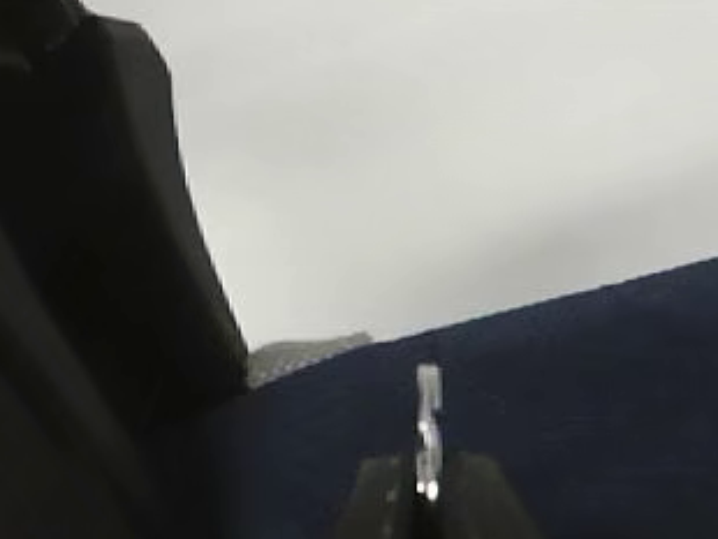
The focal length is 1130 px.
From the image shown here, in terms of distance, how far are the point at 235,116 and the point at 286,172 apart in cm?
4.1

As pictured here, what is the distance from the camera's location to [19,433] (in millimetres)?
149

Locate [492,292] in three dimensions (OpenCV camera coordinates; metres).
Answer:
(0.052, 0.009, 0.439)

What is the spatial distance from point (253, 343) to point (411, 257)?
0.071 meters

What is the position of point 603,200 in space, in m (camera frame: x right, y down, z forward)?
(0.100, -0.028, 0.460)

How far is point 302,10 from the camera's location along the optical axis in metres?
0.540

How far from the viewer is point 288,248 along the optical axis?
0.462 metres

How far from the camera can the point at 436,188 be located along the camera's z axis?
0.472 meters

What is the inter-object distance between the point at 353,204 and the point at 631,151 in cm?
11.9

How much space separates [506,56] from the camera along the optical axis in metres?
0.511

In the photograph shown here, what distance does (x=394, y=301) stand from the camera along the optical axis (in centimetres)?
44.2

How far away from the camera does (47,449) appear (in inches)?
5.90

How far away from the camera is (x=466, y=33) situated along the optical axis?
0.522 m

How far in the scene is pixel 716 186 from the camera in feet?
1.500

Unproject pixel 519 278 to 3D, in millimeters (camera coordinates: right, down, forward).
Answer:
(63, 4, 442)
